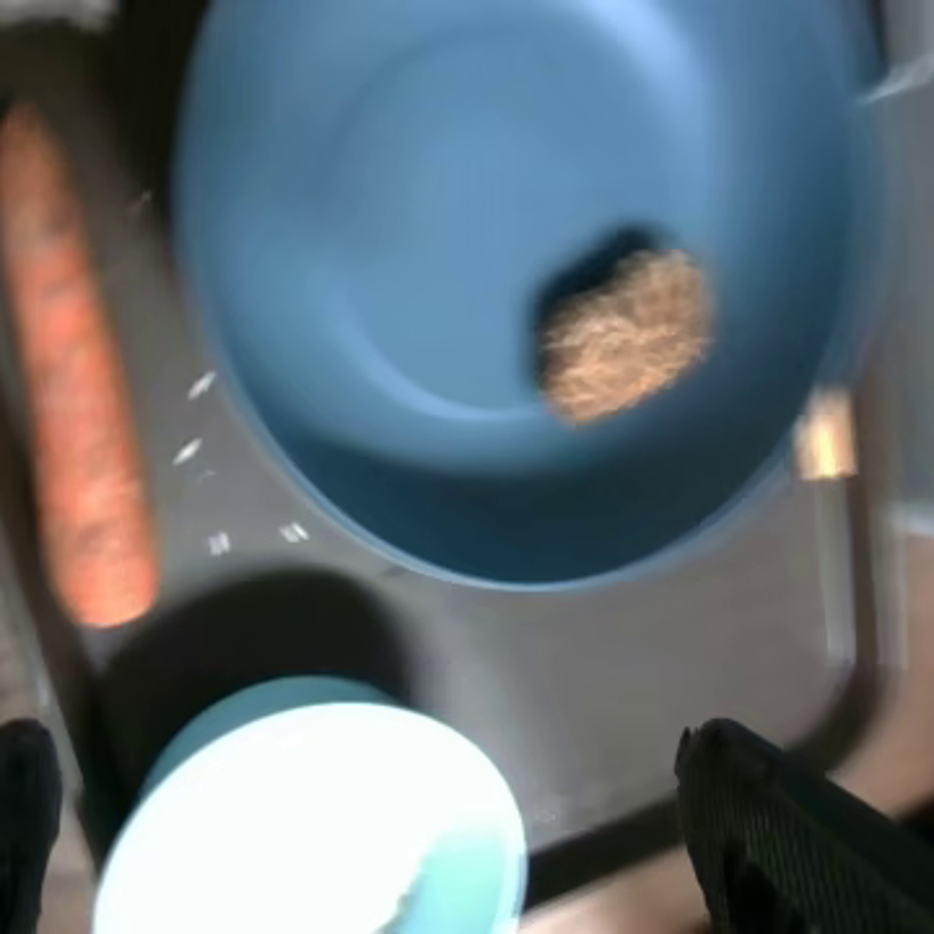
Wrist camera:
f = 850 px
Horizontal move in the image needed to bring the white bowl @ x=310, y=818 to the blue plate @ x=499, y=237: right.
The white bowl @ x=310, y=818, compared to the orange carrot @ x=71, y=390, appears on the right side in the image.
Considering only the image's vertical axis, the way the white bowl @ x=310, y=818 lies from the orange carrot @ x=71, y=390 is down.
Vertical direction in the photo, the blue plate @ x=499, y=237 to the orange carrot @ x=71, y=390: down.
